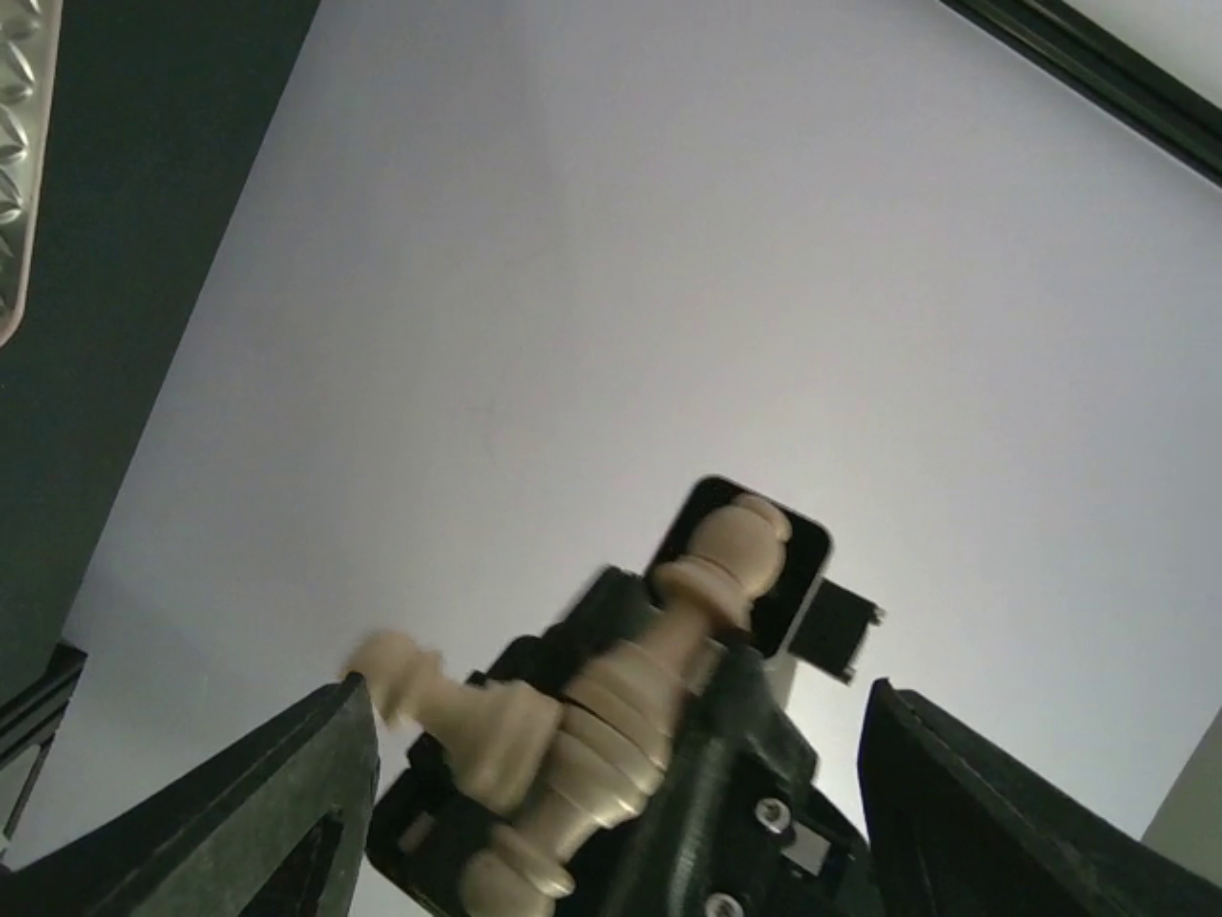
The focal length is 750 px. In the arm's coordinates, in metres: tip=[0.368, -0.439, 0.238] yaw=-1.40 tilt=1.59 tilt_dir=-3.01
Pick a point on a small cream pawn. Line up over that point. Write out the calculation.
Small cream pawn: pixel (493, 730)
Going straight down, the gripper lands at: (618, 722)
Gap right in the picture ≈ -0.008 m
Gap up in the picture ≈ 0.001 m
Picture right, in the arm's axes = (cos(yaw), sin(yaw)) = (cos(-1.40), sin(-1.40)) = (0.170, -0.985)
Picture up, in the arm's axes = (-sin(yaw), cos(yaw)) = (0.985, 0.170)
Move = gap right × picture right + gap up × picture up = -0.008 × (0.170, -0.985) + 0.001 × (0.985, 0.170) = (0.000, 0.008) m
Goal = tip + move = (0.368, -0.439) + (0.000, 0.008) = (0.368, -0.431) m
Length of the move = √(0.000² + 0.008²) = 0.008 m
Already lined up (within 0.02 m)? 0.008 < 0.02, so yes
